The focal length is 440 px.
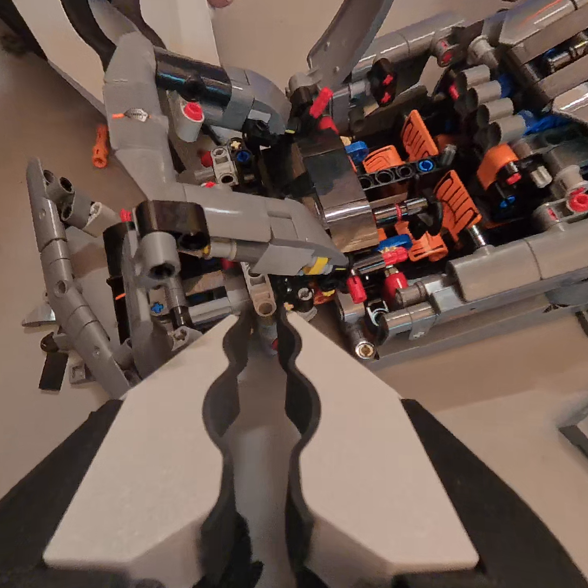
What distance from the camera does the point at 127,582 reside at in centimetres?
5.4

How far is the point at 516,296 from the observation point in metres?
0.15

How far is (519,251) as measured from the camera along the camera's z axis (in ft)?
0.48

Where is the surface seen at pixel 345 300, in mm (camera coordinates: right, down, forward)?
(17, 4, 159)

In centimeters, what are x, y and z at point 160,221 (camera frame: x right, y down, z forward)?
(-3.2, -1.6, 10.5)

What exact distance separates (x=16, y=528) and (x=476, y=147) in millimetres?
171

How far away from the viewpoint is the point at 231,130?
0.584 ft

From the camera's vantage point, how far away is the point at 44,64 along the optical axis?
259 millimetres

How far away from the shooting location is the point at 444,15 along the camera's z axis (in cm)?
19.0

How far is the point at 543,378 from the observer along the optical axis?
176 millimetres

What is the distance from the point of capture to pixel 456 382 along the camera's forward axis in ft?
0.57

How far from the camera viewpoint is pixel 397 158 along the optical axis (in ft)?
0.61

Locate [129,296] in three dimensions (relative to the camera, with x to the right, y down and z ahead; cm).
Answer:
(-5.1, 0.2, 13.1)
